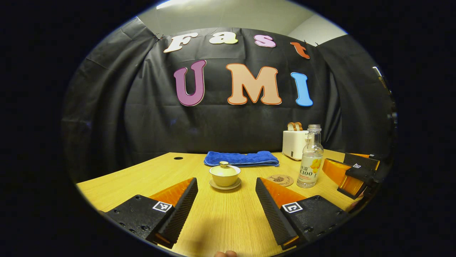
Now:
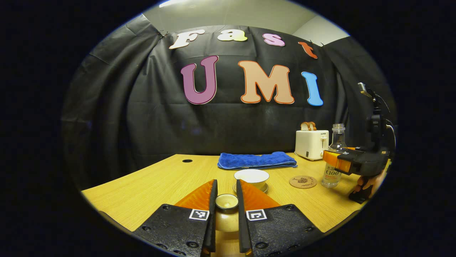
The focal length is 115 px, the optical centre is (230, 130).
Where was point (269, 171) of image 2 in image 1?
[249, 169]
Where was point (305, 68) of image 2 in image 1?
[295, 69]
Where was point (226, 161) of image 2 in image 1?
[210, 158]
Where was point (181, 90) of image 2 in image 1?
[174, 92]
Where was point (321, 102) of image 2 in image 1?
[310, 103]
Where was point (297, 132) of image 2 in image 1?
[284, 132]
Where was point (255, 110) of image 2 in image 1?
[242, 111]
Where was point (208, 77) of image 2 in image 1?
[197, 81]
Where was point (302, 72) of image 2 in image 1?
[291, 73]
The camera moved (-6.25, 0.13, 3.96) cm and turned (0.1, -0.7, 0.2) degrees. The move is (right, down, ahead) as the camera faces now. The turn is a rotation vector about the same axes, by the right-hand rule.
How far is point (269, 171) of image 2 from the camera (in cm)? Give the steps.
In image 1: (249, 169)
Lens distortion: too large to triangulate
Estimated depth ≈ 40.0 cm
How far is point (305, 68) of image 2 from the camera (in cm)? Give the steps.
In image 1: (295, 69)
Lens distortion: too large to triangulate
Estimated depth ≈ 59.4 cm
